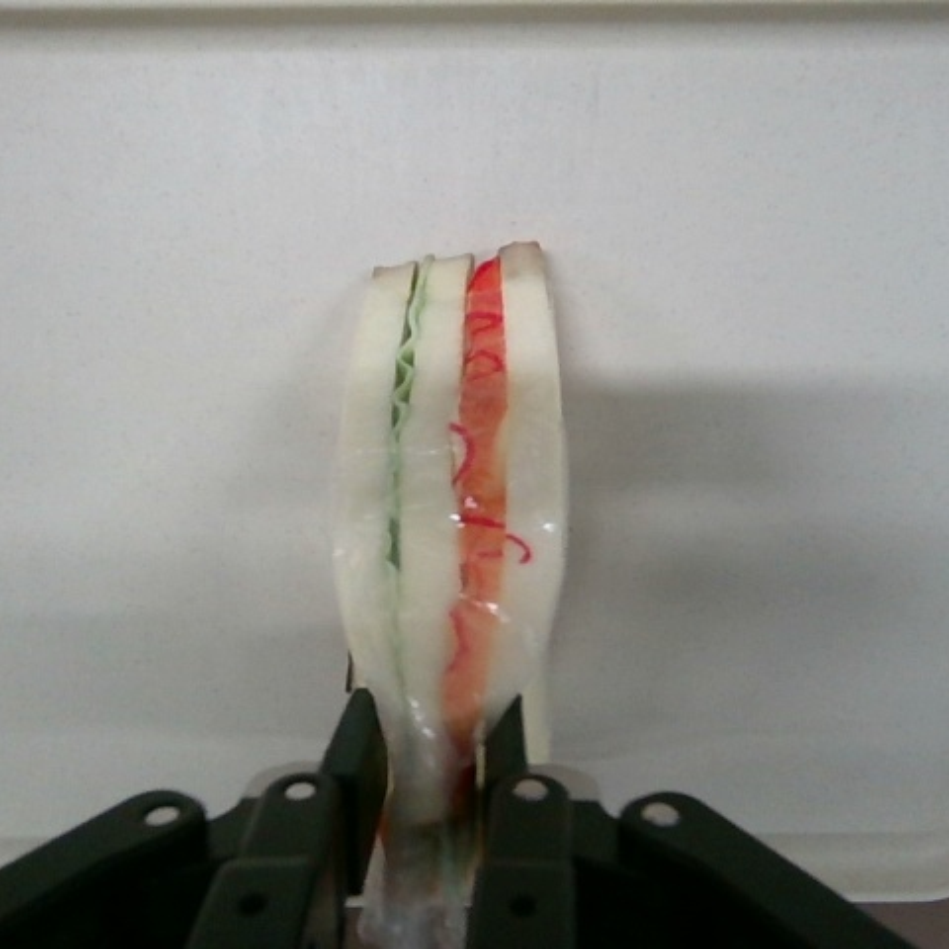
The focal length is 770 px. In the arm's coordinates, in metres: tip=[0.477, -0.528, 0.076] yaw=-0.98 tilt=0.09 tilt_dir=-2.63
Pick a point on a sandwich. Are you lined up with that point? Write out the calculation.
Sandwich: at (453, 556)
Spot straight below the gripper: (438, 730)
Error right in the image ≈ 0.005 m
Error up in the image ≈ 0.041 m
Image right, in the arm's axes = (cos(yaw), sin(yaw)) = (cos(-0.98), sin(-0.98)) = (0.557, -0.830)
Image up, in the arm's axes = (-sin(yaw), cos(yaw)) = (0.830, 0.557)
Move = error right · image right + error up · image up = 0.005 · (0.557, -0.830) + 0.041 · (0.830, 0.557) = (0.037, 0.019) m
Target = tip + move = (0.477, -0.528) + (0.037, 0.019) = (0.514, -0.509) m
Distance to move = √(0.037² + 0.019²) = 0.042 m
Lined up (within 0.02 m)? 0.042 ≥ 0.02, so no
